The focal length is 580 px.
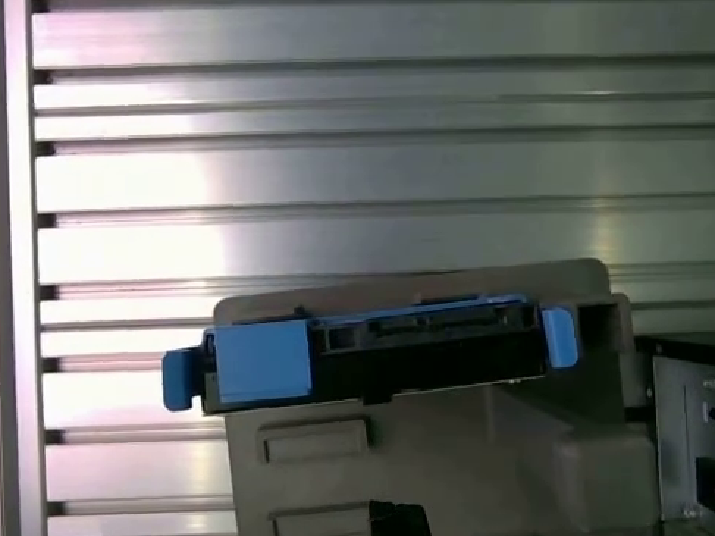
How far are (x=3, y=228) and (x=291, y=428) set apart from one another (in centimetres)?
19.4

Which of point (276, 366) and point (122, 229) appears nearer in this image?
point (276, 366)

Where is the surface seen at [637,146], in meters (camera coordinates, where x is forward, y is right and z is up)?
(0.331, 0.160, 0.069)

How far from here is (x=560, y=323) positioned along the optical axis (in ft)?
0.521

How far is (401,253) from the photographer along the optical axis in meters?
0.324

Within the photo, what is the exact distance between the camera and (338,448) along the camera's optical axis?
30.2 cm

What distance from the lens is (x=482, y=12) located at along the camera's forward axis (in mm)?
333

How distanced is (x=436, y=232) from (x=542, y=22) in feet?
0.440

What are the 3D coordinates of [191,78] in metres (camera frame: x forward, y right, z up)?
(0.329, -0.092, 0.105)

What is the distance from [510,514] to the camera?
1.015 feet

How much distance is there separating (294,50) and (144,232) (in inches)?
5.16

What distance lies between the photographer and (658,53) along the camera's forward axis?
0.334 m

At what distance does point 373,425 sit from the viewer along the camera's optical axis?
310mm

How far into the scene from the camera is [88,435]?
0.316 meters

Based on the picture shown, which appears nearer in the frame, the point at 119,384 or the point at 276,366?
the point at 276,366

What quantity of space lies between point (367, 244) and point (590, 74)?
160 millimetres

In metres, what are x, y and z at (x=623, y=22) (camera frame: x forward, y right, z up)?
(0.334, 0.152, 0.140)

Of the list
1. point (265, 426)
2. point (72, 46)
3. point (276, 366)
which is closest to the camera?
point (276, 366)

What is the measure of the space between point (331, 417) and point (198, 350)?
0.511 ft

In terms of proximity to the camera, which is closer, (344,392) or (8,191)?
(344,392)

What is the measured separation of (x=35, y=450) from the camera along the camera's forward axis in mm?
314

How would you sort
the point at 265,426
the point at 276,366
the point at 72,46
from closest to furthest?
the point at 276,366, the point at 265,426, the point at 72,46

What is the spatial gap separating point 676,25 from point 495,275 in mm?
179
